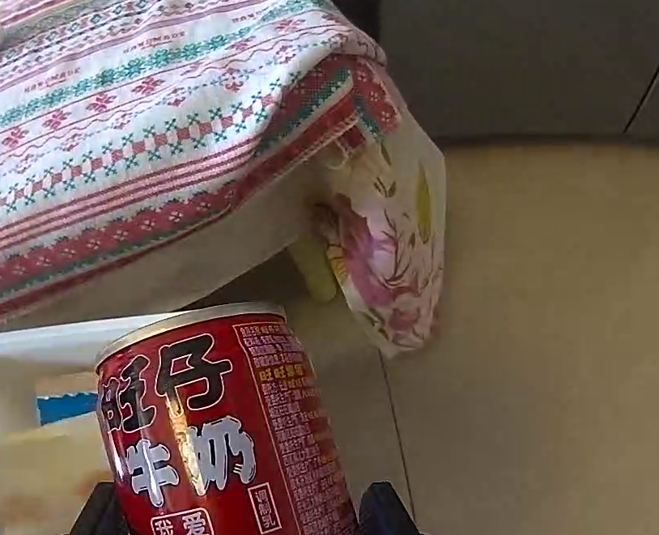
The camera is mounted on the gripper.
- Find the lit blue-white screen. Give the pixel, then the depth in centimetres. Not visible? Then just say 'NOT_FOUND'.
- NOT_FOUND
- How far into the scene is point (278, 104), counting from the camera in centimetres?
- 22.9 centimeters
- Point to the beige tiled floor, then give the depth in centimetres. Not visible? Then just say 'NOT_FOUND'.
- (607, 363), 51.2 centimeters
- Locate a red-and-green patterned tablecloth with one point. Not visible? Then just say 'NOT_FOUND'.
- (48, 120)
